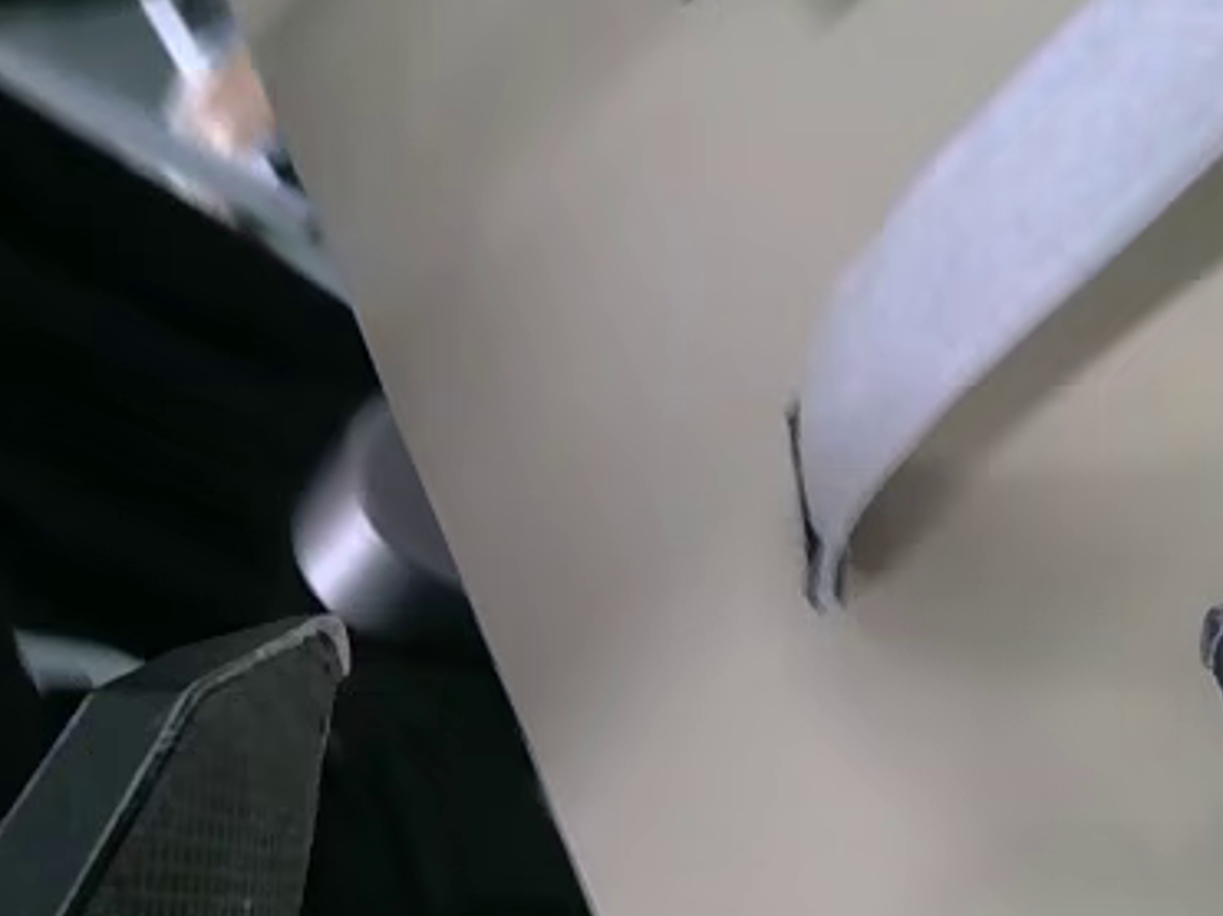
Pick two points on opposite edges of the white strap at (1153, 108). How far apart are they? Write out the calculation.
Actual span ≈ 2.0 cm
Opposite edges: (1067, 27), (1210, 163)
Span in the image = √((1210 - 1067)² + (163 - 27)²) = 197 px
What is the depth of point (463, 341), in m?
0.225
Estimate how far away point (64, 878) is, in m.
0.064
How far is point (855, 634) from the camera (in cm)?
16.4
